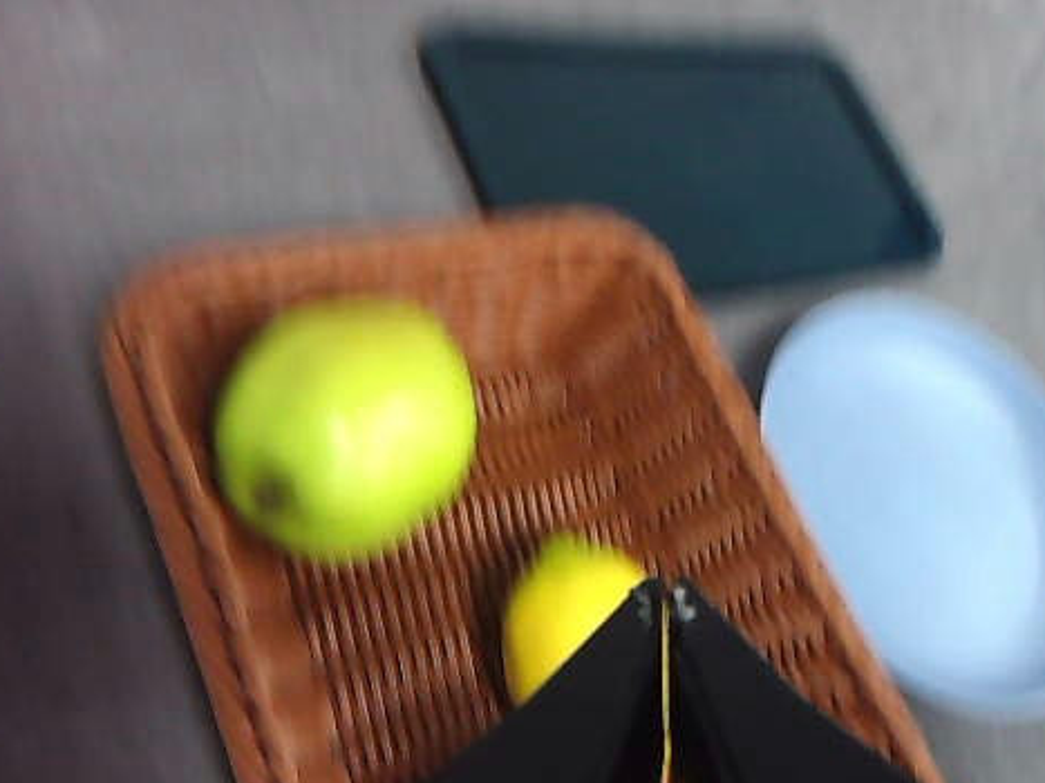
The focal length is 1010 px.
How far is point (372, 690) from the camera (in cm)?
32.2
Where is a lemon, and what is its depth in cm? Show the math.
Pixel: (560, 611)
Opposite edges: (504, 655), (608, 547)
Span in the image = sqrt((608 - 504)^2 + (655 - 547)^2) = 150 px
Actual span: about 4.7 cm
Distance = focal length * actual span / span in the image = 1010 * 4.7 / 150 = 31.6 cm
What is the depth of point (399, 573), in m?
0.344
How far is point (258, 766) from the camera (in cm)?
25.1
